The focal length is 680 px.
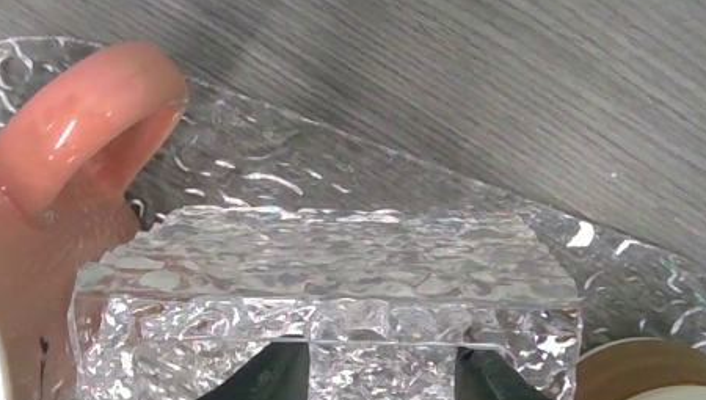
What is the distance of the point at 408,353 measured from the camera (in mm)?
138

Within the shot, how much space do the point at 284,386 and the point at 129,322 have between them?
4.0 centimetres

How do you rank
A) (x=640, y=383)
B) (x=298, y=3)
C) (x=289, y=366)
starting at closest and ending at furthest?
1. (x=289, y=366)
2. (x=640, y=383)
3. (x=298, y=3)

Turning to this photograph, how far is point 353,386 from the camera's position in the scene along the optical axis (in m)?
0.14

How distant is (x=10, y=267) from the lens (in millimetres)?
123

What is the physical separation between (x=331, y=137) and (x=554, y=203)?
0.237ft

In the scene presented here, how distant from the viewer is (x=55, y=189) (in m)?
0.13

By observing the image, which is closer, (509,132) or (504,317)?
(504,317)

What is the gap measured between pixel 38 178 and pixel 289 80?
9.5 cm

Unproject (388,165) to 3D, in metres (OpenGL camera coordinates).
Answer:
(0.011, 0.010, -0.210)

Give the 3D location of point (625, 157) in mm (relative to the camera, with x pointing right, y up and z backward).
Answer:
(84, 13, -207)

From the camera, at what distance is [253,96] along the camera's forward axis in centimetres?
21.1

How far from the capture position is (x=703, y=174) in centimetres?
20.6

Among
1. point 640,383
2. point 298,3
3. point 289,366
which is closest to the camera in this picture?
point 289,366

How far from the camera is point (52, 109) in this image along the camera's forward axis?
128 millimetres

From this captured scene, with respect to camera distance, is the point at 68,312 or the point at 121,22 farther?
the point at 121,22

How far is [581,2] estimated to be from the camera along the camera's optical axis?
200 mm

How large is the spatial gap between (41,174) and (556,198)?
146 millimetres

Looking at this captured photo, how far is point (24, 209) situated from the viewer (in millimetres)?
131

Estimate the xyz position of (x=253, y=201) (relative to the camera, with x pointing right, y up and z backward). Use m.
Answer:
(-0.030, -0.001, -0.214)

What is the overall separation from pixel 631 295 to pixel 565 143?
5.4 cm

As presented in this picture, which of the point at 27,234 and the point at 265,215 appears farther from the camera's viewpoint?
the point at 265,215

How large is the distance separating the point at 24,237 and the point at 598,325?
169mm
